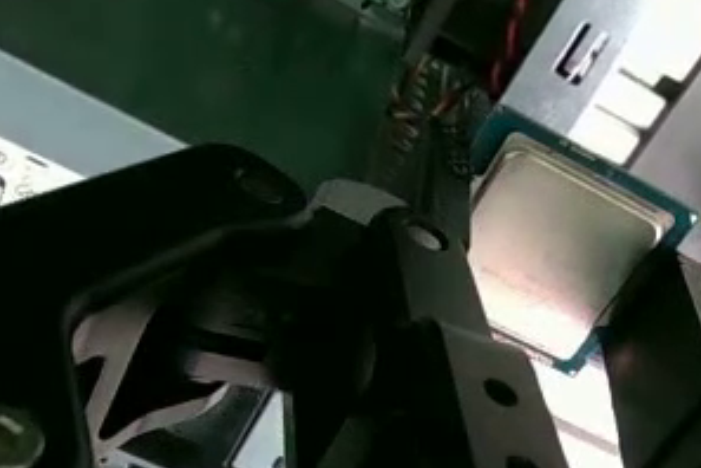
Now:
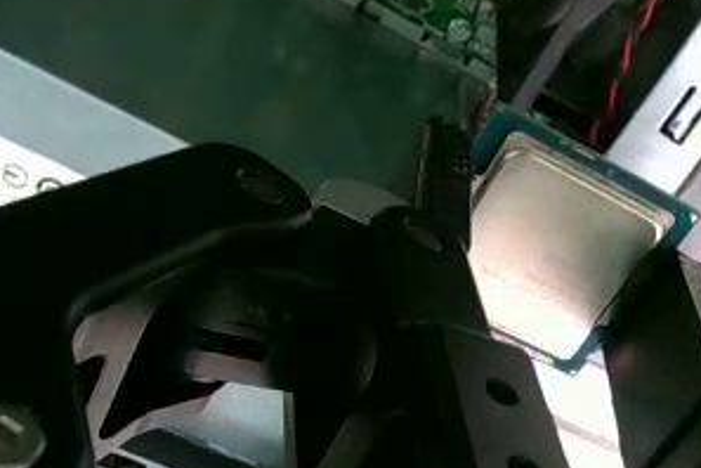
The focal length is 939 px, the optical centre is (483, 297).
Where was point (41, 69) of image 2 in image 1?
out of view
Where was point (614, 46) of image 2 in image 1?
out of view
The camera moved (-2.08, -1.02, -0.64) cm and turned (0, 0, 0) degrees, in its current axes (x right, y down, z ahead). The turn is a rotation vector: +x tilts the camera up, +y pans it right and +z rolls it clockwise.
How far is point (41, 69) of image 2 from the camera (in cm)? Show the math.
Match in image 1: out of view, so can't triangulate
Depth by eye ≈ 19.4 cm
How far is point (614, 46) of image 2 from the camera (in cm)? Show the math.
Match in image 1: out of view, so can't triangulate
Depth by eye ≈ 19.1 cm
